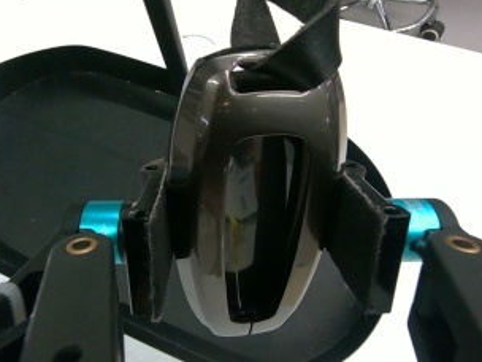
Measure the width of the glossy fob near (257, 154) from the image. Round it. 0.04 metres.
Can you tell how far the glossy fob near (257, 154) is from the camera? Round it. 0.08 metres.
